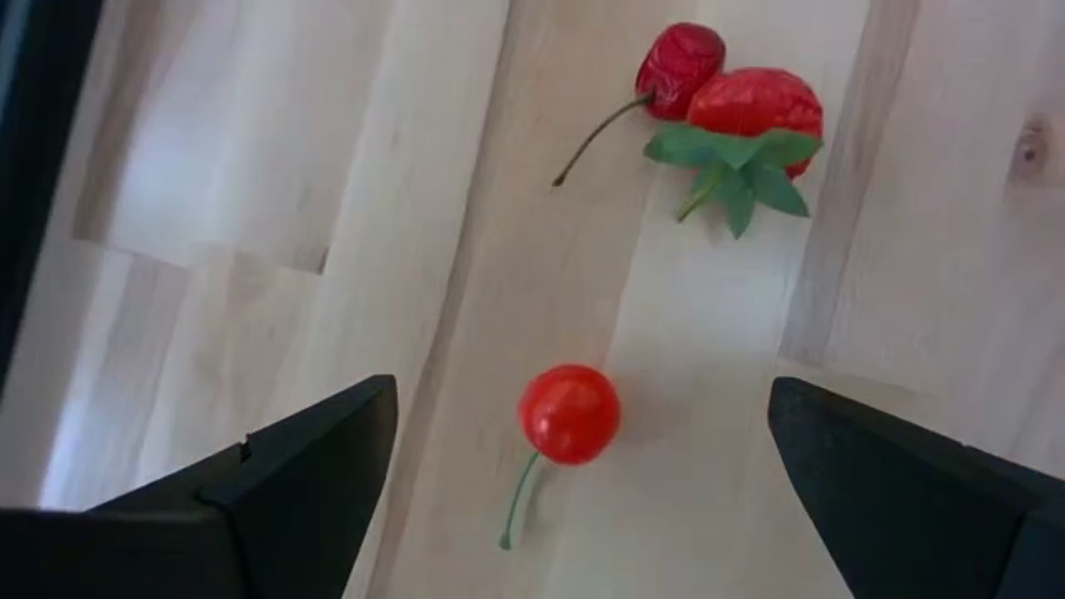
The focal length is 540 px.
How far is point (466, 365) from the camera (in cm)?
15.4
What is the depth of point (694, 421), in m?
0.146
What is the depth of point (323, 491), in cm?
7.7
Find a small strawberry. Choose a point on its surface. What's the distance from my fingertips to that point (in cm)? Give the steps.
Where the fingertips would meet: pixel (587, 399), depth: about 11.0 cm
Small strawberry: pixel (749, 142), depth: about 11.8 cm
Ahead = object depth - fingertip depth = 11.8 - 11.0 = 0.8 cm
Right of the fingertips: about 3.7 cm
Down from the fingertips: about -5.5 cm
Distance = sqrt(ahead^2 + right^2 + down^2) = sqrt(0.8^2 + 3.7^2 + (-5.5)^2) = 6.7 cm
